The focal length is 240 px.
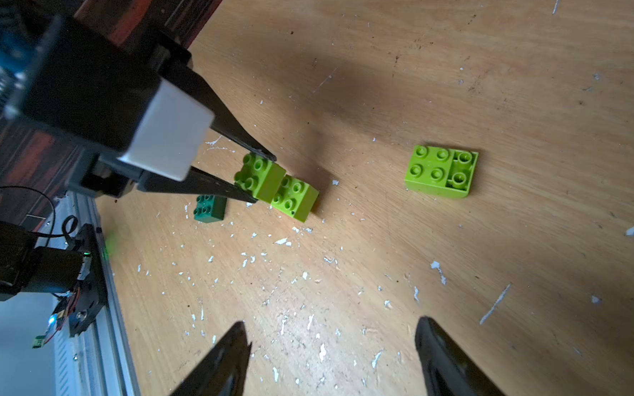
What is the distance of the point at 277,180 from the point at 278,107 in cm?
16.7

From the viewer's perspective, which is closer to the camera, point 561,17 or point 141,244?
point 561,17

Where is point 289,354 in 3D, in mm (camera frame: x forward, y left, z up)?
(214, 24, -128)

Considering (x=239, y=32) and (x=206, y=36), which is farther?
(x=206, y=36)

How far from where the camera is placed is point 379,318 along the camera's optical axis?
0.187 m

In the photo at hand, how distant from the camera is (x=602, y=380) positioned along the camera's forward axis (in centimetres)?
12.2

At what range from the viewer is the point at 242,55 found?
0.440 m

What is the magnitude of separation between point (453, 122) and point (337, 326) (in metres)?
0.194

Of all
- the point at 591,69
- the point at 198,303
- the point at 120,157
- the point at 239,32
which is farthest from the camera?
the point at 239,32

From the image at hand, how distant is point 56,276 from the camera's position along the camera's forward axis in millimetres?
383

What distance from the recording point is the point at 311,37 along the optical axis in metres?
0.355

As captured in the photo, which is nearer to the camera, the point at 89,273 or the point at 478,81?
the point at 478,81

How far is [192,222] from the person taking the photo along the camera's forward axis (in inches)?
13.60

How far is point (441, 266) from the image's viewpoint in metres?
0.177

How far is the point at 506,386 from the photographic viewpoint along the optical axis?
14.0cm

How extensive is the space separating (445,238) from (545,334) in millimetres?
75

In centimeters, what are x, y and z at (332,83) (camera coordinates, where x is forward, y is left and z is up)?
(30.0, -2.1, 13.4)

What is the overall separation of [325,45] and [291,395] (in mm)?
378

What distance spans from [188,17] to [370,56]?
595 millimetres

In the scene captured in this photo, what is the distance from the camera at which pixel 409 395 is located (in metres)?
0.162

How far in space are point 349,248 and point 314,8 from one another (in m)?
0.363

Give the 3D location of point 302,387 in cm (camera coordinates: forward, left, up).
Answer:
(19.9, 1.1, -14.6)

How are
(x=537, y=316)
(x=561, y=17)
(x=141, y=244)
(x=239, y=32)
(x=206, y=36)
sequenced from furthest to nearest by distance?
(x=206, y=36) → (x=239, y=32) → (x=141, y=244) → (x=561, y=17) → (x=537, y=316)
